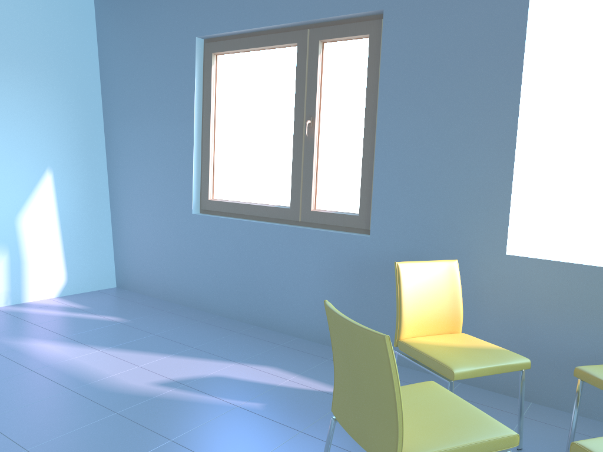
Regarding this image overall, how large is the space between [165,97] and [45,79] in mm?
956

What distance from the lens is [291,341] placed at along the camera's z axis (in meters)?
3.30

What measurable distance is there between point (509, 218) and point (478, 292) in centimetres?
41

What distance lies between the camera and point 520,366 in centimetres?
205

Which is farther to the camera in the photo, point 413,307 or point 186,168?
point 186,168

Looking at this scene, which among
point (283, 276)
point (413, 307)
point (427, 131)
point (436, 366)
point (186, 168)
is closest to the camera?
point (436, 366)

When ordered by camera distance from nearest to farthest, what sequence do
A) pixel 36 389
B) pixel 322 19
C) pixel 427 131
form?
pixel 36 389 → pixel 427 131 → pixel 322 19

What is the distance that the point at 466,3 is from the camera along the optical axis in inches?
103

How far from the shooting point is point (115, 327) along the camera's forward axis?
11.2 feet

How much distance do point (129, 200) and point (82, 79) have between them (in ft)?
3.46

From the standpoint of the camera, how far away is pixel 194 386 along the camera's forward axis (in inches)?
101

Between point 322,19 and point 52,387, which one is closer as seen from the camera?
point 52,387

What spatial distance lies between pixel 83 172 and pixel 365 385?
354 cm

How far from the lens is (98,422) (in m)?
2.18

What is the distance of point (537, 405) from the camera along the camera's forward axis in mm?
2535

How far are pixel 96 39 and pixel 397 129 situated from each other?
9.50 feet

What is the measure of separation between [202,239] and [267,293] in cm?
69

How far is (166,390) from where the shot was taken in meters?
2.51

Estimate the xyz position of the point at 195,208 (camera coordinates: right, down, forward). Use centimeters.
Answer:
(-79, -13, 388)

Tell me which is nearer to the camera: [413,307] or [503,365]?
[503,365]

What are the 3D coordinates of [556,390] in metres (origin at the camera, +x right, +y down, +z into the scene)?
(1.22, 0.79, 2.49)

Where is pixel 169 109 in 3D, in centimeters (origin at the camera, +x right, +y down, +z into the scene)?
(-99, -87, 393)

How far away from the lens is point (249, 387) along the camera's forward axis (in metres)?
2.59
